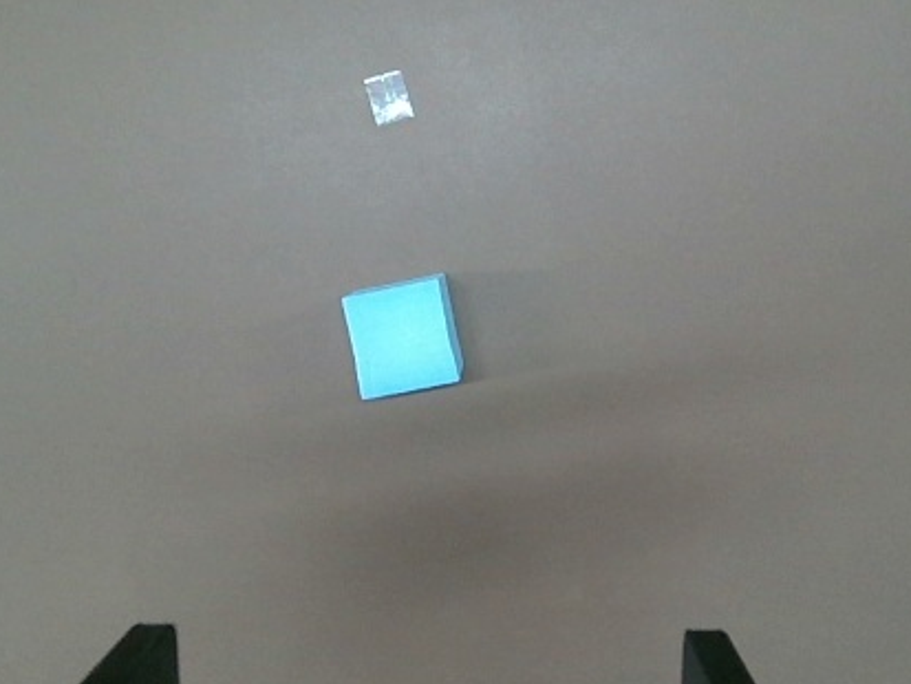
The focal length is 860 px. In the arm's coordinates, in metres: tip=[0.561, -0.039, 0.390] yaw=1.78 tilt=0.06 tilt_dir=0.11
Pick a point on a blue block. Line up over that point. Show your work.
Blue block: pixel (400, 323)
Spot straight below the gripper: (476, 330)
Error right in the picture ≈ -0.044 m
Error up in the picture ≈ 0.012 m
Picture right, in the arm's axes = (cos(yaw), sin(yaw)) = (cos(1.78), sin(1.78)) = (-0.208, 0.978)
Picture up, in the arm's axes = (-sin(yaw), cos(yaw)) = (-0.978, -0.208)
Move = error right × picture right + error up × picture up = -0.044 × (-0.208, 0.978) + 0.012 × (-0.978, -0.208) = (-0.003, -0.046) m
Target = tip + move = (0.561, -0.039) + (-0.003, -0.046) = (0.558, -0.085) m
Distance to move = √((-0.003)² + (-0.046)²) = 0.046 m
Lined up already (within 0.02 m)? 0.046 ≥ 0.02, so no
